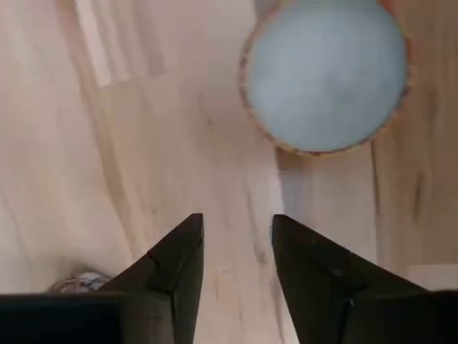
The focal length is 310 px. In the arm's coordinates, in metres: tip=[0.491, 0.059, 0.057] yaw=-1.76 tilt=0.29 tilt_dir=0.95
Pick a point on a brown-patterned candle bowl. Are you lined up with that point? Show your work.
Brown-patterned candle bowl: at (325, 62)
Spot straight below the gripper: (263, 184)
Error right in the image ≈ 0.024 m
Error up in the image ≈ 0.056 m
Image right, in the arm's axes = (cos(yaw), sin(yaw)) = (cos(-1.76), sin(-1.76)) = (-0.188, -0.982)
Image up, in the arm's axes = (-sin(yaw), cos(yaw)) = (0.982, -0.188)
Move = error right × image right + error up × image up = 0.024 × (-0.188, -0.982) + 0.056 × (0.982, -0.188) = (0.050, -0.034) m
New position = tip + move = (0.491, 0.059) + (0.050, -0.034) = (0.541, 0.025) m
Distance to move = √(0.050² + (-0.034)²) = 0.060 m
Lined up (within 0.02 m)? 0.060 ≥ 0.02, so no
